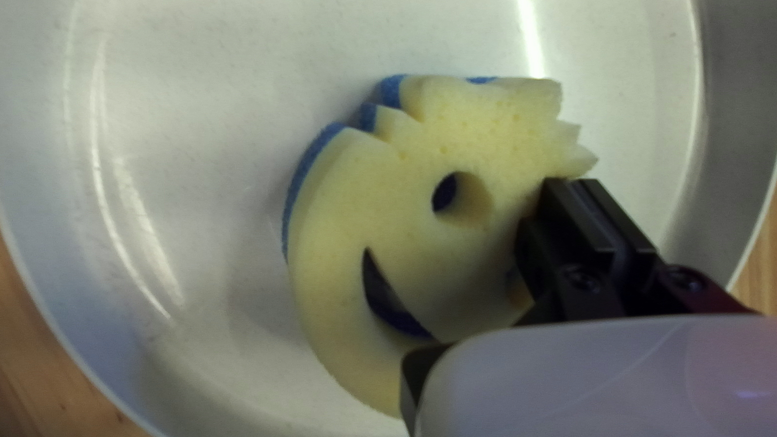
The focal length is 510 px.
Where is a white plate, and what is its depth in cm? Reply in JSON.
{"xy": [190, 144], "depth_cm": 15.7}
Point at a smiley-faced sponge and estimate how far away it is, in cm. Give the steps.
Location: (353, 210)
Edges: (303, 326), (560, 105)
Apparent span = √((560 − 303)² + (326 − 105)²) = 339 px
Real span ≈ 9.4 cm
Depth = focal length × real span ÷ apparent span = 510 × 9.4 ÷ 339 = 14.1 cm
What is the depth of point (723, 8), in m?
0.174
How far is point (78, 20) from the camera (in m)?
0.137
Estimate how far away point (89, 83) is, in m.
0.145
